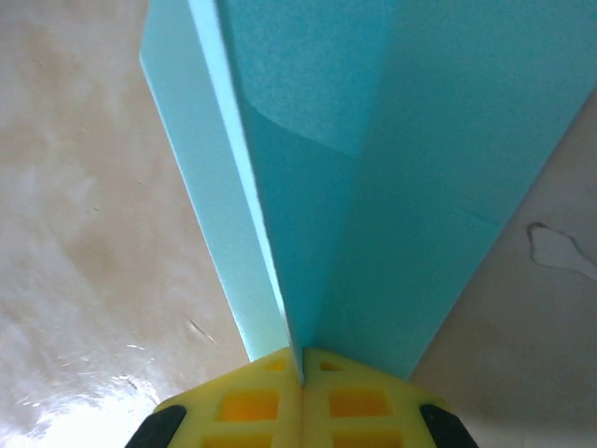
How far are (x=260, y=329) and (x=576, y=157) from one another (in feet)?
0.260

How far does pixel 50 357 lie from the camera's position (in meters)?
0.148

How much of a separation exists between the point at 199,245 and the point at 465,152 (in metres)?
0.071

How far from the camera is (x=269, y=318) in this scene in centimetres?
9.7

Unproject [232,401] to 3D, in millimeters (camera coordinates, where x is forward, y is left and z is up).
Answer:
(70, 13, -34)

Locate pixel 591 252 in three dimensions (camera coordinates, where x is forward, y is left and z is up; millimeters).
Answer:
(64, -52, -4)

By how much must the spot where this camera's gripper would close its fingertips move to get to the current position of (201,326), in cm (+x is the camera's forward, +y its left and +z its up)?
(1.5, 2.9, 0.6)

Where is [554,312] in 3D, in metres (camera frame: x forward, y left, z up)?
(0.068, -0.048, -0.016)

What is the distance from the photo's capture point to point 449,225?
0.072 meters

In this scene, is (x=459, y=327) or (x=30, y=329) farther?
(x=30, y=329)

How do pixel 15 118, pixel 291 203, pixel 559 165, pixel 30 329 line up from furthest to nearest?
1. pixel 30 329
2. pixel 15 118
3. pixel 291 203
4. pixel 559 165

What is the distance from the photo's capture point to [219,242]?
0.326 ft

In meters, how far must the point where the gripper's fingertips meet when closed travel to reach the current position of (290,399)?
0.028

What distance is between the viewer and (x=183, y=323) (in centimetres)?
11.1

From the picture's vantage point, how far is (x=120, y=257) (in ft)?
0.386

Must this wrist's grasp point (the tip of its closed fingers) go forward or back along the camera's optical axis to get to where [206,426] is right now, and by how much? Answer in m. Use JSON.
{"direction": "back", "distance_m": 0.035}

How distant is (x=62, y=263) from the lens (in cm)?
13.2

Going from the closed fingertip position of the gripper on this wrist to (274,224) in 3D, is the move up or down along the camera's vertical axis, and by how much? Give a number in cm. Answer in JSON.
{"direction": "up", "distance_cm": 3.6}

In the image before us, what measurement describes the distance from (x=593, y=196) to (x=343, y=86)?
1.93 inches

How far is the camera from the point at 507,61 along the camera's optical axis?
0.062m

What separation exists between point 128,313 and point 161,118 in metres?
0.065

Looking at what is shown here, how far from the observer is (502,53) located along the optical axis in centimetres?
6.2

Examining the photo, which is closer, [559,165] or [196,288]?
[559,165]

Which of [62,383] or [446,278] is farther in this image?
[62,383]

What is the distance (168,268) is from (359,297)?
59mm

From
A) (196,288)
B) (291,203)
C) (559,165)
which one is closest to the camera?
(559,165)

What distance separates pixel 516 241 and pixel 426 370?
1.34 inches
